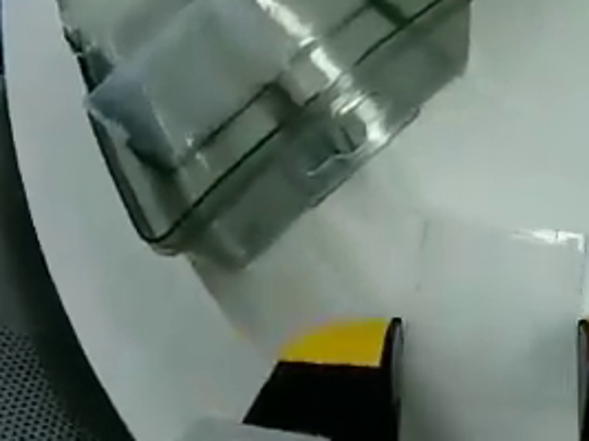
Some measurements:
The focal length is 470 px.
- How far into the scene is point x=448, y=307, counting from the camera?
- 13.3 cm
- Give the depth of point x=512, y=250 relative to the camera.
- 12.9 cm
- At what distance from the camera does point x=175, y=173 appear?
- 17.7 cm
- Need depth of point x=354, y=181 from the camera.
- 15.3 cm
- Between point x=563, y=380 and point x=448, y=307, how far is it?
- 4.1 cm
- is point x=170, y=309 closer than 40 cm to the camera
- yes
